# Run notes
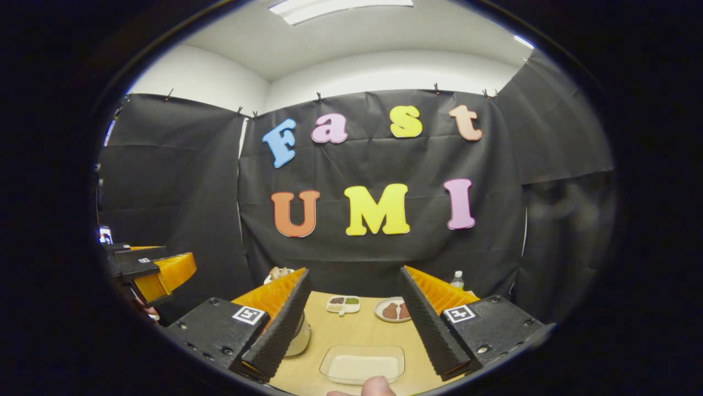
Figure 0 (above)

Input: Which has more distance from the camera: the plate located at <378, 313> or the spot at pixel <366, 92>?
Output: the spot at pixel <366, 92>
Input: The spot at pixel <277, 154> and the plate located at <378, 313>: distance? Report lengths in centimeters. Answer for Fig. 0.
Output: 115.9 cm
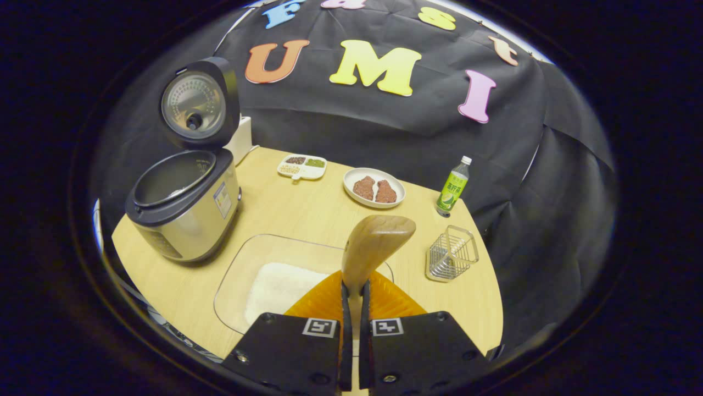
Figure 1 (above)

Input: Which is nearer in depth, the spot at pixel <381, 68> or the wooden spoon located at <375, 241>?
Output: the wooden spoon located at <375, 241>
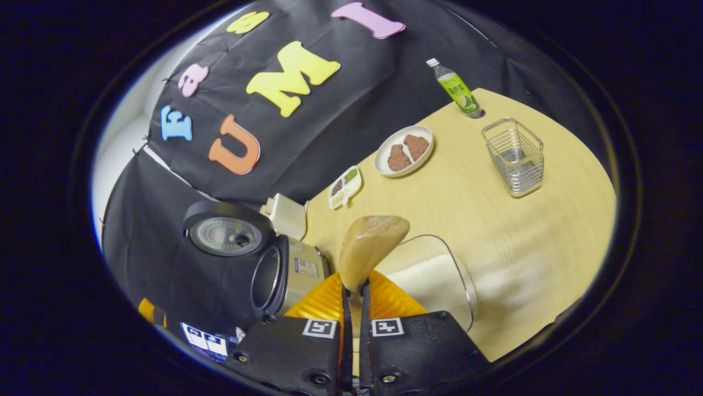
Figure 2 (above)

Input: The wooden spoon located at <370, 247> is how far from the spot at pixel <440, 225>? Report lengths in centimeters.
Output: 26.0 cm
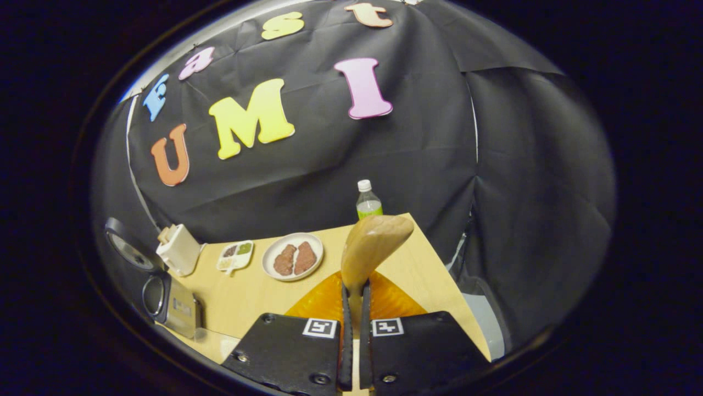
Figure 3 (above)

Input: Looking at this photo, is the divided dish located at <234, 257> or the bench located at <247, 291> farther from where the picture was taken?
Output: the divided dish
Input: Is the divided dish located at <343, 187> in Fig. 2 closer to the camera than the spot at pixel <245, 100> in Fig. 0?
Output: yes
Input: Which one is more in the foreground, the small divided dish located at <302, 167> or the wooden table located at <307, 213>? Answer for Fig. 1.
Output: the wooden table
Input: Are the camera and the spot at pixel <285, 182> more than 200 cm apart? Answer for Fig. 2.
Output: no
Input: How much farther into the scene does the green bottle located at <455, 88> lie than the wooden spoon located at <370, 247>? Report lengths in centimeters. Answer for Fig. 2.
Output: 20.0 cm
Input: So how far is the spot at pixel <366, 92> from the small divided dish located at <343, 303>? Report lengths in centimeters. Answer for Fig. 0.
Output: 146.9 cm
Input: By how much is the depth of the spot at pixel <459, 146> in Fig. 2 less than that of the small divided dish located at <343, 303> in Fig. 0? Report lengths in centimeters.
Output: 36.8 cm
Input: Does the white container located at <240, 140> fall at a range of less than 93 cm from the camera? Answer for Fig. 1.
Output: yes
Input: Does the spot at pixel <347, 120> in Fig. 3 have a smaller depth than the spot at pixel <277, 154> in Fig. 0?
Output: yes
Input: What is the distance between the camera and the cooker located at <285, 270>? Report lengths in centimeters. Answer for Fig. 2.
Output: 30.2 cm
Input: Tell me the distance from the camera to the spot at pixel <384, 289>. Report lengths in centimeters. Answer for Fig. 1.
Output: 10.2 cm
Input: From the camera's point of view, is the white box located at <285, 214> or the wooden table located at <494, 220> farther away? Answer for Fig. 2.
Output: the white box
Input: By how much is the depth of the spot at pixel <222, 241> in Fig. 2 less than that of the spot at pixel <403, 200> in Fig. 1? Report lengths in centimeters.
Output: 21.2 cm
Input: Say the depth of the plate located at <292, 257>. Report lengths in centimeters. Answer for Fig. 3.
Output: 49.1 cm
